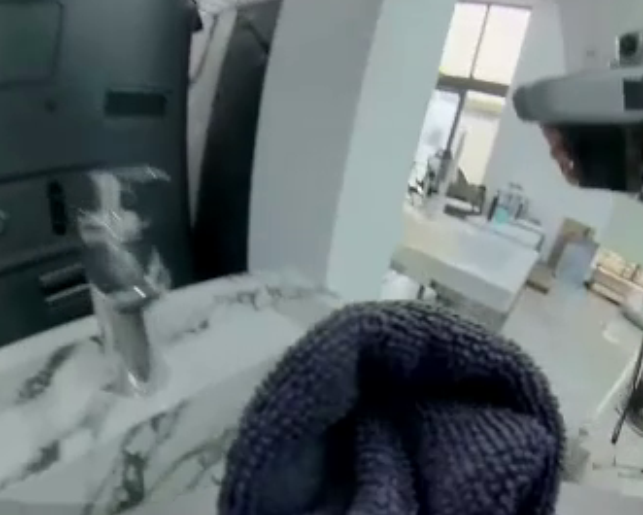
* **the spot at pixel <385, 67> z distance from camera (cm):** 41.9
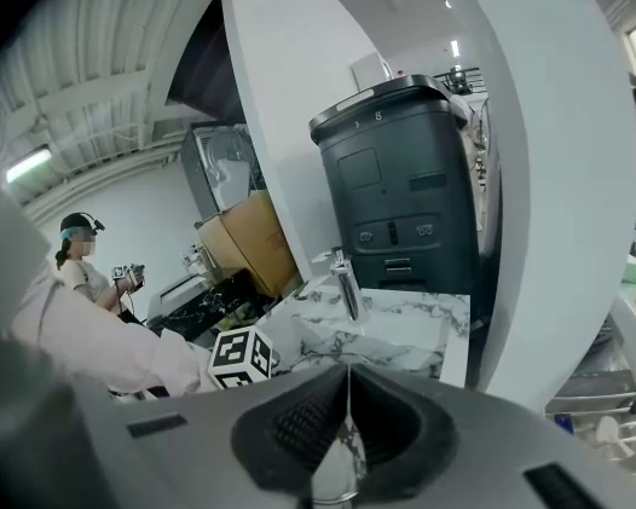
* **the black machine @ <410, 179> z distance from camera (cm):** 53.2
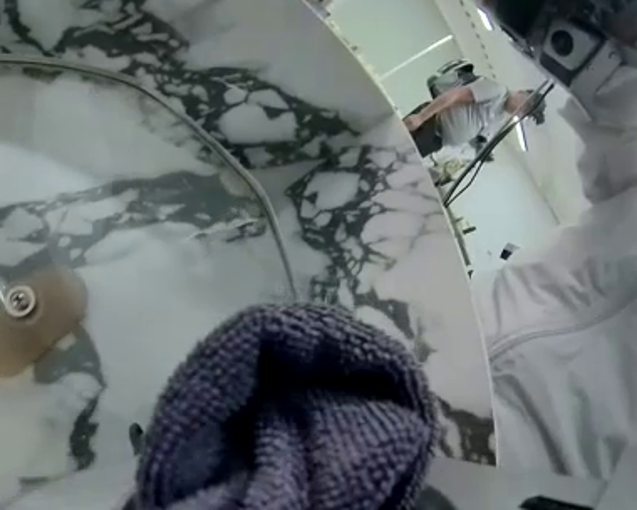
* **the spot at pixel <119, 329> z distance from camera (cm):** 12.2
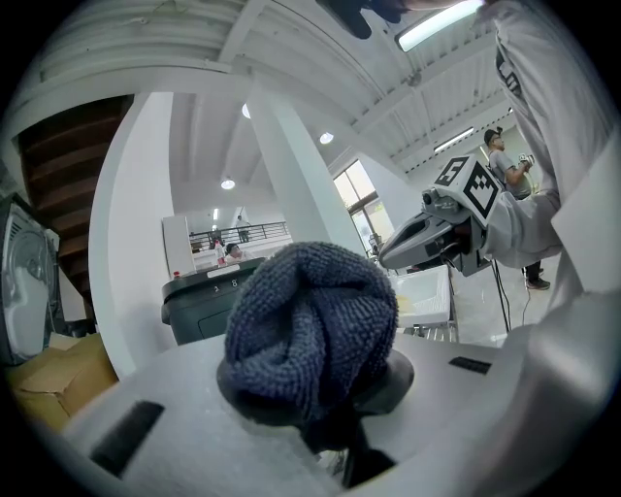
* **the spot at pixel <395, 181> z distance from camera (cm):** 440.7
